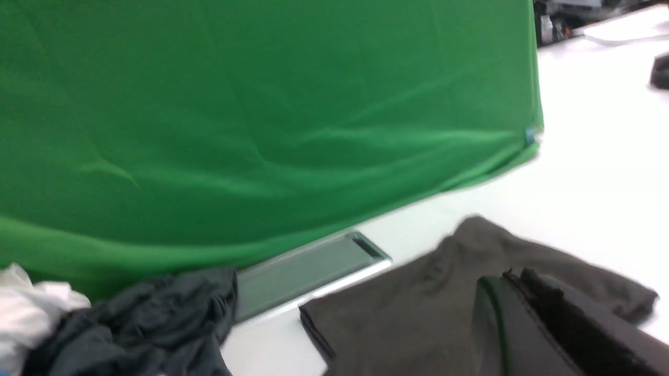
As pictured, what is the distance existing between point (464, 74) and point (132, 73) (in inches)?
19.92

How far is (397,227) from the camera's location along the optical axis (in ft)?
2.41

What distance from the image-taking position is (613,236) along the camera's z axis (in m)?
0.63

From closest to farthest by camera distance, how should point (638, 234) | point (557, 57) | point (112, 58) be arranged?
point (112, 58)
point (638, 234)
point (557, 57)

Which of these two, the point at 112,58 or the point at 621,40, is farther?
the point at 621,40

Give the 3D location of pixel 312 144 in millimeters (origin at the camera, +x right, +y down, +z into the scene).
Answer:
(-36, -73, 694)

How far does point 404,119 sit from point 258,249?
1.005 feet

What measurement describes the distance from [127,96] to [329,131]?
0.28 m

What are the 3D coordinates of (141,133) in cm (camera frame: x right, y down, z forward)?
(-24.3, -7.5, 59.0)

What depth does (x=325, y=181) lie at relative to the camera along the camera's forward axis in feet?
2.36

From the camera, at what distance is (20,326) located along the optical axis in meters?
0.49

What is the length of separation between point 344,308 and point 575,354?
0.51 meters

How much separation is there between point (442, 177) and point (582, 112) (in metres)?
0.47

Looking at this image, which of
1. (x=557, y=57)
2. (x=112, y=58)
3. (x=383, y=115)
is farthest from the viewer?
(x=557, y=57)

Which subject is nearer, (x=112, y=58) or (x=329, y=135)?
(x=112, y=58)

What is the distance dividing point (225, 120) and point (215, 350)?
0.29m

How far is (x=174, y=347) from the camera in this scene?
1.780ft

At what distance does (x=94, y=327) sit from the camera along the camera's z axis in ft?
1.75

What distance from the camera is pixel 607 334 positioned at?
0.09 m

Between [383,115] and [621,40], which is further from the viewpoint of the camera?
[621,40]

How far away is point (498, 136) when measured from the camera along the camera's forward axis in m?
0.85

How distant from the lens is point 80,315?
0.54m

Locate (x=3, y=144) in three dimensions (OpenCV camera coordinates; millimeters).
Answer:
(-372, -55, 529)
